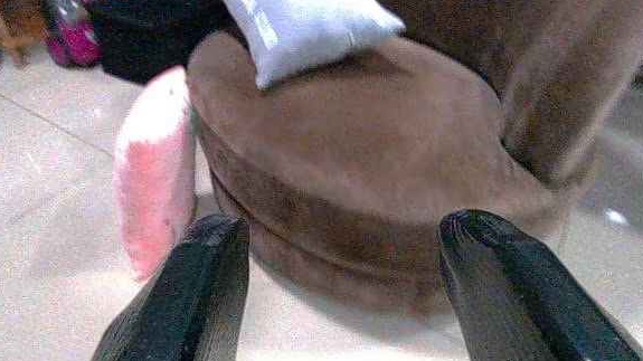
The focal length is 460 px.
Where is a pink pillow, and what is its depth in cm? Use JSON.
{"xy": [153, 172], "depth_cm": 79.0}
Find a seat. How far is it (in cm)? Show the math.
Location: (479, 110)
Endpoints: (196, 117), (604, 117)
Size in the image = 604 - 196 = 408 px
Actual size ~ 64.0 cm
Distance from the camera = focal length * actual size / size in the image = 460 * 64.0 / 408 = 72.2 cm
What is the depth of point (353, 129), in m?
0.71
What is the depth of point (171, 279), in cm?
6.9
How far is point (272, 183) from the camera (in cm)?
71.8
